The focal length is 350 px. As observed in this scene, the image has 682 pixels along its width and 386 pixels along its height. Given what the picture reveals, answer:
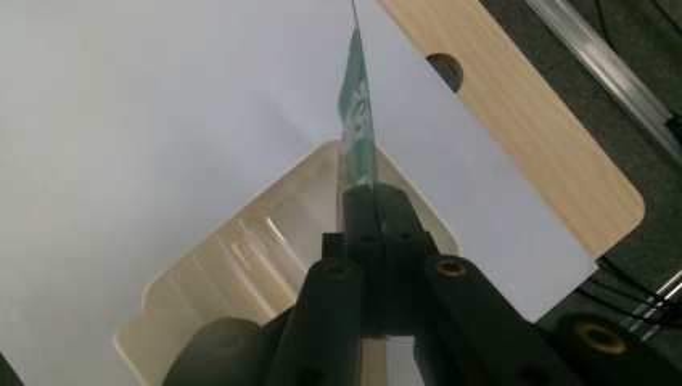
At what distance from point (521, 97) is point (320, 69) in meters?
0.211

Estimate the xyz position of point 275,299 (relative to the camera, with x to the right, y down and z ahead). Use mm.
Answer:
(-60, 100, 326)

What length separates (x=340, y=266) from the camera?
77 millimetres

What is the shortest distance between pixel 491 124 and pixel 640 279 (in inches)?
40.02

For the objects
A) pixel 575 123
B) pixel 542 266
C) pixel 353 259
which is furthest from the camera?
pixel 575 123

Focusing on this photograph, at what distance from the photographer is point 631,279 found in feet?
3.297

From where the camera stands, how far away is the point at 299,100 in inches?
13.54

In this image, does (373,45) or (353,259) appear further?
(373,45)

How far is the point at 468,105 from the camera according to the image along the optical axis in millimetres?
365

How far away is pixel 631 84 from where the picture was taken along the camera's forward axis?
1020mm

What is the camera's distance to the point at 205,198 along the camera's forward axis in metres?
0.340

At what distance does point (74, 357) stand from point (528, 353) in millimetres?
429

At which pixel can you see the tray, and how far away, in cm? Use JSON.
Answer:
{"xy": [200, 272], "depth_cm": 31.3}

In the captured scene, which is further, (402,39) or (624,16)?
(624,16)

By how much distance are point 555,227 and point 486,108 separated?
13.7 cm

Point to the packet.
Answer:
(359,113)

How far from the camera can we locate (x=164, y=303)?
0.293 metres

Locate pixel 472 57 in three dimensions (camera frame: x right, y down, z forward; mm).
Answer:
(139, -143, 367)

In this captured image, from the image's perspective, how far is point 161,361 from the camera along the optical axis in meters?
0.271
